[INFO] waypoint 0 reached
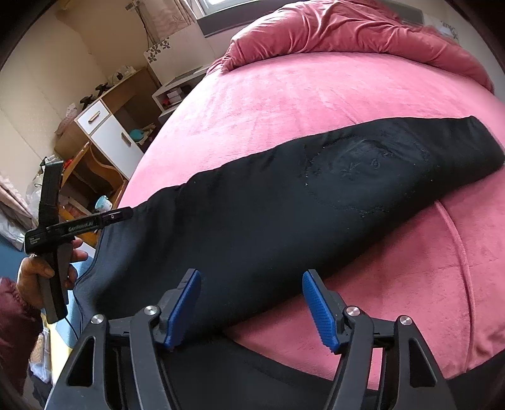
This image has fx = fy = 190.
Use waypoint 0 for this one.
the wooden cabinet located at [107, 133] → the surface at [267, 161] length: 1.469 m
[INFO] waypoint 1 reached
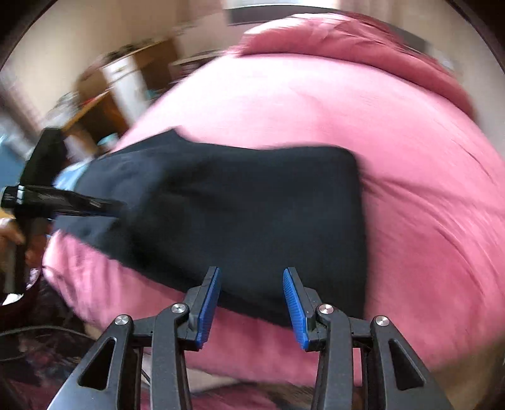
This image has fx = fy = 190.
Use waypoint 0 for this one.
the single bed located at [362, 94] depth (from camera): 0.301 m
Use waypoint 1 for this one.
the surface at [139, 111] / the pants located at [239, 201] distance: 1.816 m
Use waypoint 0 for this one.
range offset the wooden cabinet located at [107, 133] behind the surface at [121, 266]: 0.814 m
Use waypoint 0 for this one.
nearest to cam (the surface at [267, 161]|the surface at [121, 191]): The surface at [267, 161]
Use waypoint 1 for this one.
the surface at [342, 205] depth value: 0.161 m
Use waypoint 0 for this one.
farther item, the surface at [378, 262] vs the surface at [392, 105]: The surface at [392, 105]
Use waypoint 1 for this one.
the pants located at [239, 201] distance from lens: 0.187 m
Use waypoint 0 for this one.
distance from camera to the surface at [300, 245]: 0.147 m
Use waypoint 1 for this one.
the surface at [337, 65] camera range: 0.601 m
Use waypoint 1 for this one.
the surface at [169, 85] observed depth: 1.689 m
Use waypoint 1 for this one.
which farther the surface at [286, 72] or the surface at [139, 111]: The surface at [139, 111]
